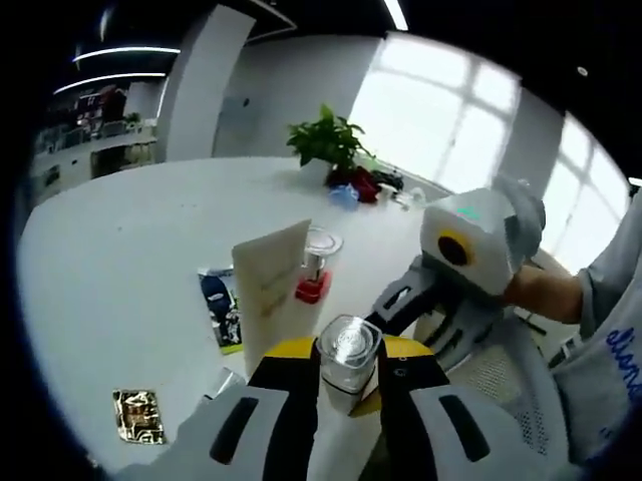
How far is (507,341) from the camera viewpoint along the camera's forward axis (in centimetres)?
17.7

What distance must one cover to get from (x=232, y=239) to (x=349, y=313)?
0.894ft

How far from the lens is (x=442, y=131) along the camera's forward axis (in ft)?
5.886

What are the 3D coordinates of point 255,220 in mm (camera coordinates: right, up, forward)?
(-216, 65, 493)

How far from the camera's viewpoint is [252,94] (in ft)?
7.391

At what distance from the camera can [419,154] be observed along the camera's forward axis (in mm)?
1962

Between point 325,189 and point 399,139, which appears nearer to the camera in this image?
point 325,189

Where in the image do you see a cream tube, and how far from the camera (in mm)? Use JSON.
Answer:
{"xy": [274, 292], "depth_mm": 115}

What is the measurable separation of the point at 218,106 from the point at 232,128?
60.8 cm

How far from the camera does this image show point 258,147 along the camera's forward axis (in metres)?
2.522

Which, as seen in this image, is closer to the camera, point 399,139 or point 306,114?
point 399,139

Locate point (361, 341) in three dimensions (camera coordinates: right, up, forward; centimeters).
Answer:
(1.0, -4.8, 10.1)

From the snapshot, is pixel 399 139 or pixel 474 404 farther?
pixel 399 139

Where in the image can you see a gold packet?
(138, 417)

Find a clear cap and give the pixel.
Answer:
(348, 346)

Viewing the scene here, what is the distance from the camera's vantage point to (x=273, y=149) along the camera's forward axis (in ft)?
8.098

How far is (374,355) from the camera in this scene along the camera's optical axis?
9.8 cm

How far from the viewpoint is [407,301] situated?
159 mm

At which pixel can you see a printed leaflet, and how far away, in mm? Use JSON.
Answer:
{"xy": [219, 306], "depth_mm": 249}

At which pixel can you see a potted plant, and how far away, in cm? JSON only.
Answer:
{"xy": [330, 140], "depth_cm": 85.0}

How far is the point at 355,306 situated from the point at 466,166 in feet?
7.073

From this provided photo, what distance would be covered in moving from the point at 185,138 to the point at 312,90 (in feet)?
5.402

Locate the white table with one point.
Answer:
(120,251)
